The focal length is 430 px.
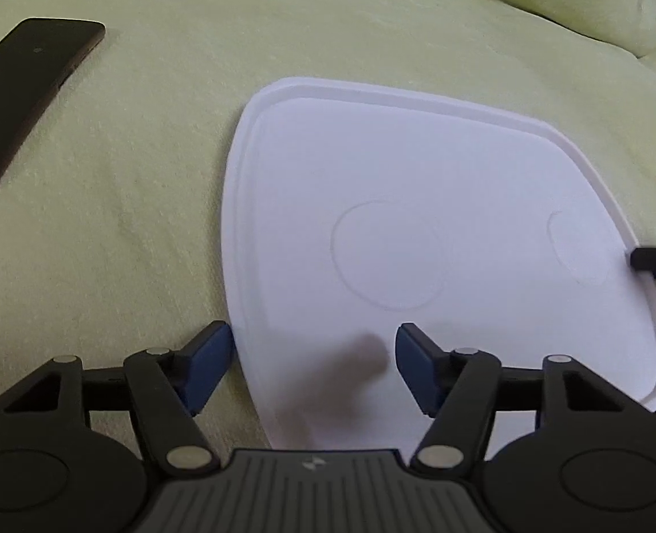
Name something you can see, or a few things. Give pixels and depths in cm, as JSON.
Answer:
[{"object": "dark phone", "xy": [6, 103], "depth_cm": 18.6}, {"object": "green sofa cushion", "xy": [155, 202], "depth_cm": 19.5}, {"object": "white tray", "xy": [430, 179], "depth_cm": 24.0}]

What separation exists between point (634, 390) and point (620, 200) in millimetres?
195

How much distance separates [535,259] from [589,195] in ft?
0.352

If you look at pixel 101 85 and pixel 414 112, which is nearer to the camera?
pixel 101 85

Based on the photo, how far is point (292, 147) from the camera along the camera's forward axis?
0.227 meters

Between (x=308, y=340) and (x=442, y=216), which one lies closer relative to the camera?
(x=308, y=340)

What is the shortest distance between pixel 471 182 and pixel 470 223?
34 mm

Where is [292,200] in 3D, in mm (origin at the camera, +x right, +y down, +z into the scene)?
(-18, -33, 212)

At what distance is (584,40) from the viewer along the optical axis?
0.645 metres

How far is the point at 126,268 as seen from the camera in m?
0.175

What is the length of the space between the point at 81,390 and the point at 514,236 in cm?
23.1

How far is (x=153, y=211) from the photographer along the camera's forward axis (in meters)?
0.193

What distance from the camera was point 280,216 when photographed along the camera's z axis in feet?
0.676

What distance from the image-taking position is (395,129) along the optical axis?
0.844 ft

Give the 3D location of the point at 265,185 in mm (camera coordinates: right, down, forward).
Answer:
(-31, -41, 213)

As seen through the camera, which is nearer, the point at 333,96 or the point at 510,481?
the point at 510,481

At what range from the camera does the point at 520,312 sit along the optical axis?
0.684ft

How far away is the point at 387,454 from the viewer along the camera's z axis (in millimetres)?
64
